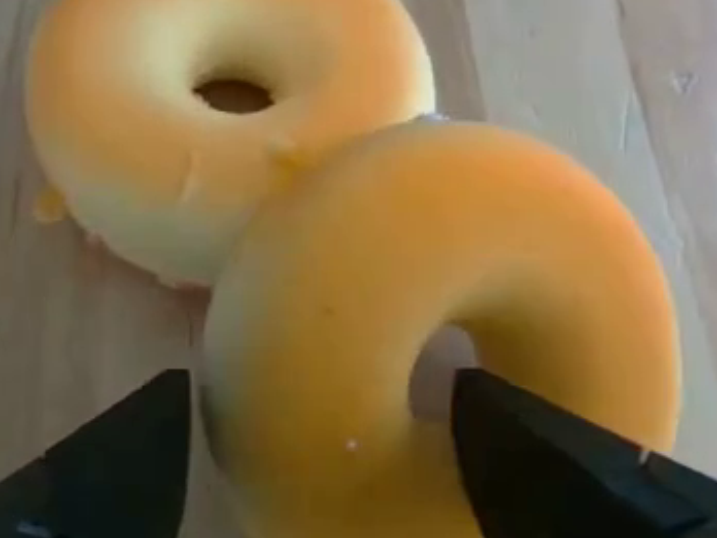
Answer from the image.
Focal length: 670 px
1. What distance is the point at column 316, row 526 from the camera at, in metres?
0.090 metres
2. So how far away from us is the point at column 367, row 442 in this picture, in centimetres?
9.1 centimetres
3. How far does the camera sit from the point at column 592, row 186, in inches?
4.4 inches
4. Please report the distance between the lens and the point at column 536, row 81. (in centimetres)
18.1 centimetres
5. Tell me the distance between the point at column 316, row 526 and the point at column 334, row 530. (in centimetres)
0.3 centimetres
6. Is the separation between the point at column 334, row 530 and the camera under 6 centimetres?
no
